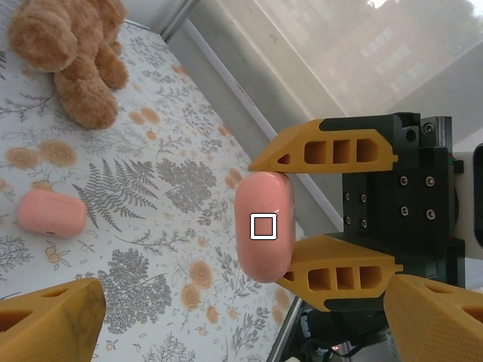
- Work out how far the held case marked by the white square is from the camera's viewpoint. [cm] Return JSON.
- {"result_cm": 10.6}
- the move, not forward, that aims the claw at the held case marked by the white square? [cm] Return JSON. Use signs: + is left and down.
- {"left_cm": -0.7, "down_cm": -1.1}
